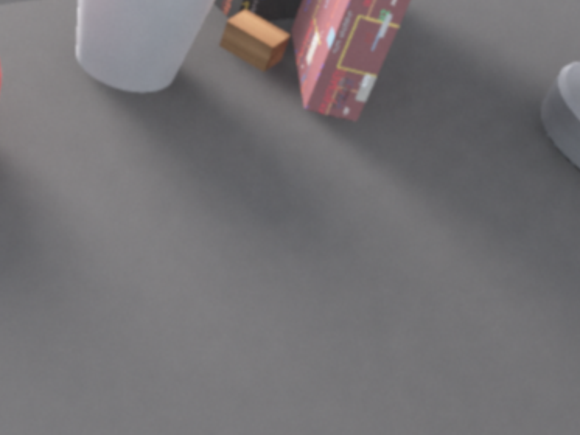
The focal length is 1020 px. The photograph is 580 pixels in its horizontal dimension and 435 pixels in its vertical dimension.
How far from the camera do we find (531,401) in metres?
0.50

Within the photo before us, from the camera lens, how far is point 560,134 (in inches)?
27.03

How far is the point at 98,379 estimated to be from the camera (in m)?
0.42

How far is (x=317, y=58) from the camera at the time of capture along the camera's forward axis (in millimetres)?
620

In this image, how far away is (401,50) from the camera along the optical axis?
73.1 centimetres

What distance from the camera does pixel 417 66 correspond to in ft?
2.36

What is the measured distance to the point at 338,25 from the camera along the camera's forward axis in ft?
1.94

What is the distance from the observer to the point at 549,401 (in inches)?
19.70
